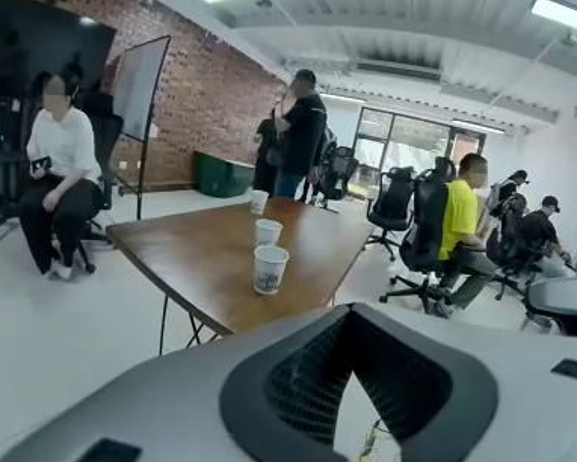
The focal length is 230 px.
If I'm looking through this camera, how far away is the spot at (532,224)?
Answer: Around 159.2 centimeters.
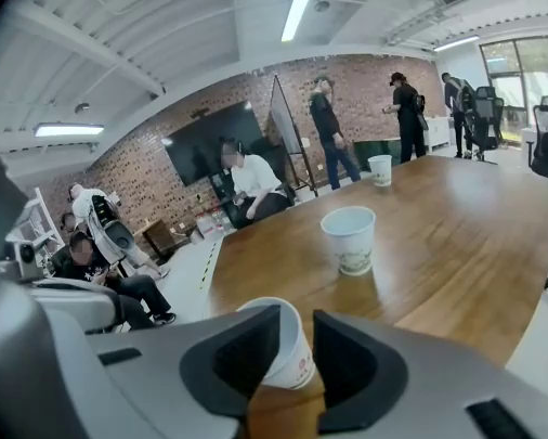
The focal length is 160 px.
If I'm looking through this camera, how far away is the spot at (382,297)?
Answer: Around 17.1 centimeters.
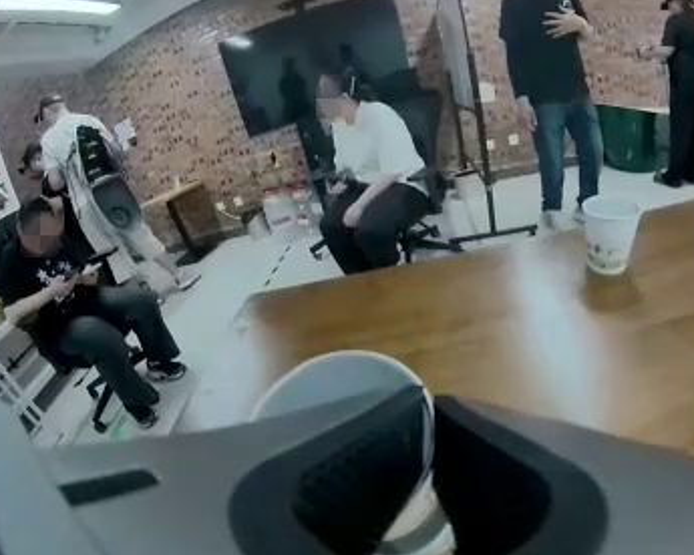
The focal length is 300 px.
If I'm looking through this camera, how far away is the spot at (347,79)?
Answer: Around 128.6 centimeters.
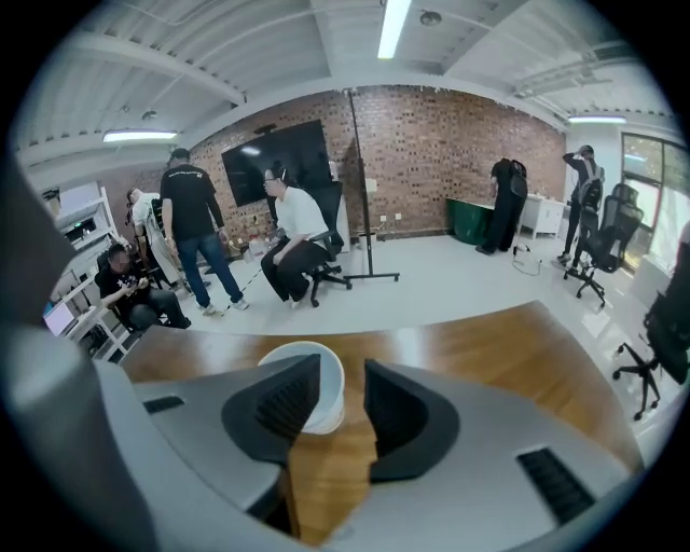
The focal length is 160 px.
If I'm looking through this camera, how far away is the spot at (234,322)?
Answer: Around 138.5 centimeters.
